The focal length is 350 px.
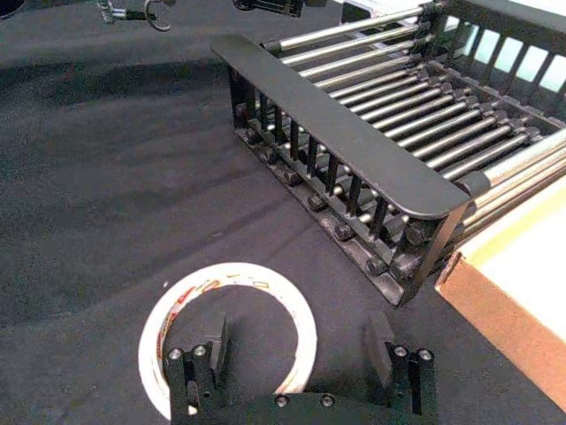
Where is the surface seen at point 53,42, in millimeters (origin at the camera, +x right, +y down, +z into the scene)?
(-338, -256, 503)

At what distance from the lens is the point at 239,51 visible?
0.824 feet

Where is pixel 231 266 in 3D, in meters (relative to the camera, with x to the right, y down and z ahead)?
(-0.034, 0.030, 0.219)

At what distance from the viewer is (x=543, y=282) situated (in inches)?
8.46

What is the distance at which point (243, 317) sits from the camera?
0.670ft

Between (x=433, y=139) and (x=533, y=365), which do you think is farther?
(x=433, y=139)

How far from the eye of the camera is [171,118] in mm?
355

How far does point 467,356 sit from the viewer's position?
18.8cm

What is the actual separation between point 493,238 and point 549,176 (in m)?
0.06

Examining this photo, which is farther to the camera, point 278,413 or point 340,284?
point 340,284

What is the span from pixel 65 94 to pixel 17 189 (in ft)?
0.54

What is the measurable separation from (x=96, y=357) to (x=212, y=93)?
11.60 inches

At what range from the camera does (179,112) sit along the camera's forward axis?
0.36m

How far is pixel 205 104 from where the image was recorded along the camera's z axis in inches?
14.72

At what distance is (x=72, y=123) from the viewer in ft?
1.16

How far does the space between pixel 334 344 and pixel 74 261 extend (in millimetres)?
180

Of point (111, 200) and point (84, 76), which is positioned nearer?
point (111, 200)

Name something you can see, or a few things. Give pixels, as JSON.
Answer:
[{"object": "white tape", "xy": [228, 332]}]
